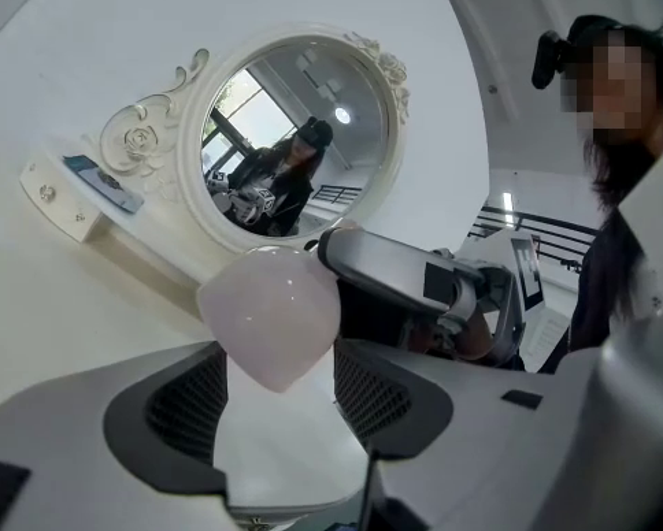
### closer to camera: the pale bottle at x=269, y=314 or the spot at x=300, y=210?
The pale bottle at x=269, y=314

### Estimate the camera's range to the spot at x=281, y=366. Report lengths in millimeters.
Approximately 108 mm

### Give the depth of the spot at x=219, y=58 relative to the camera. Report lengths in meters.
Approximately 0.244 m

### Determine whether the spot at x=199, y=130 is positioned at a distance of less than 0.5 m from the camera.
Yes

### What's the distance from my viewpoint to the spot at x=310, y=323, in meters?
Approximately 0.109 m

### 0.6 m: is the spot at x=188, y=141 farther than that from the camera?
No

